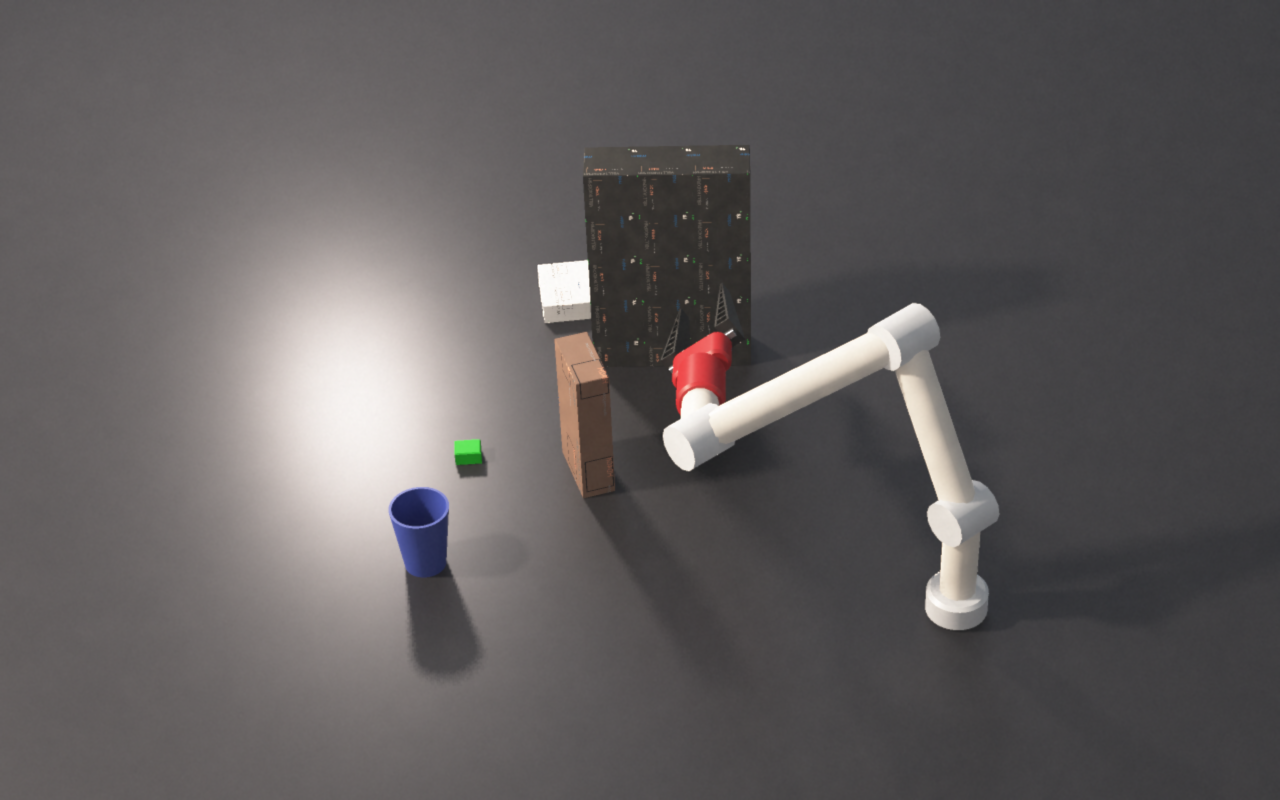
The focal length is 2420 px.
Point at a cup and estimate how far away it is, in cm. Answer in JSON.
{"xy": [421, 529], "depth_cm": 268.6}
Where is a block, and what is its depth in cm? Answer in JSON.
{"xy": [468, 452], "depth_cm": 288.0}
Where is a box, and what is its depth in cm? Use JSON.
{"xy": [565, 291], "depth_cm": 309.6}
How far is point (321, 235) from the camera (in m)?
3.252
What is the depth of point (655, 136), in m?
3.404
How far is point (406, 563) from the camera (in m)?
2.743
